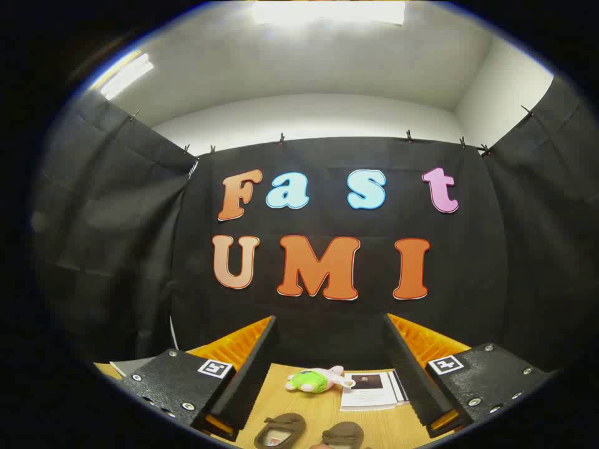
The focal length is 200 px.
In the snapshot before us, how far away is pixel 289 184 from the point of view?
3.572 feet

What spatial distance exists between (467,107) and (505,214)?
62.89 inches

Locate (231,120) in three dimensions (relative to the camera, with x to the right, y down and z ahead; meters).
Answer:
(-0.778, -1.286, 1.861)

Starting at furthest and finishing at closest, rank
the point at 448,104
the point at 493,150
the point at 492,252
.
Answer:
the point at 448,104 → the point at 493,150 → the point at 492,252

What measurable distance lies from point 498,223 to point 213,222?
159.7cm

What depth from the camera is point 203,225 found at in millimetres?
1147

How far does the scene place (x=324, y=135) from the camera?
1222 millimetres

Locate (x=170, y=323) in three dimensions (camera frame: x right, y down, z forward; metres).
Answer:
(-0.821, 0.656, 0.911)

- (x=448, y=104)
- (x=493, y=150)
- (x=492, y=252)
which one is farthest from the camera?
(x=448, y=104)

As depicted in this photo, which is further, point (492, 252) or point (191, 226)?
point (191, 226)

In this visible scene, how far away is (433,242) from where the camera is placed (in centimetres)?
77.4

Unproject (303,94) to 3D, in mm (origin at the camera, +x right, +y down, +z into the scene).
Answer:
(-26, -1653, 1833)

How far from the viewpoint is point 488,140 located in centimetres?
103.0

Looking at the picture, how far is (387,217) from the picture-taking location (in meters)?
0.878

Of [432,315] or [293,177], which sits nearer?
[432,315]

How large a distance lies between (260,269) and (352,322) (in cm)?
51.4

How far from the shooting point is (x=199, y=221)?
115.9cm

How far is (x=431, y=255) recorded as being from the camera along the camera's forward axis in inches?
29.79

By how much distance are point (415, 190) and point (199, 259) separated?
4.073 feet

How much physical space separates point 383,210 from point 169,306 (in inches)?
52.90

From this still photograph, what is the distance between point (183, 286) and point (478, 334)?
1.612m

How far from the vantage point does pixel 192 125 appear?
6.703 ft

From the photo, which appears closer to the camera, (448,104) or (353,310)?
(353,310)
